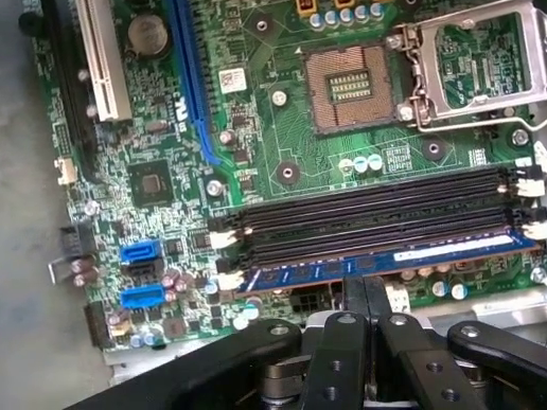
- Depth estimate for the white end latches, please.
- 195 mm
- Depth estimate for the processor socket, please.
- 210 mm
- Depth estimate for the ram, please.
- 187 mm
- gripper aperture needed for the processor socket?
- 40 mm
